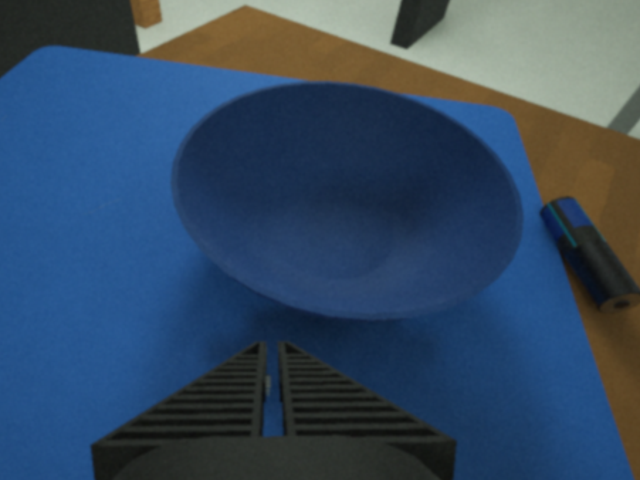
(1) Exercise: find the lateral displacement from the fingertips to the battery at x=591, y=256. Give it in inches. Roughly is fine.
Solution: Right by 7 in.
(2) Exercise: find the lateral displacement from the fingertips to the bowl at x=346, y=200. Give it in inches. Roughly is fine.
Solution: Right by 2 in.
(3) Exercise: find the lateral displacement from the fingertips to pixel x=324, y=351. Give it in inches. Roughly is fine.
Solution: Right by 1 in.
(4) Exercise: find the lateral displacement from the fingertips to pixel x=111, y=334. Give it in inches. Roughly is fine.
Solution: Left by 3 in.
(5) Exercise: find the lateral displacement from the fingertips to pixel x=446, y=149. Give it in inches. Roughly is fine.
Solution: Right by 4 in.
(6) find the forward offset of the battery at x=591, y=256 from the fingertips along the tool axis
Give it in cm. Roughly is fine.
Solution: 7 cm.
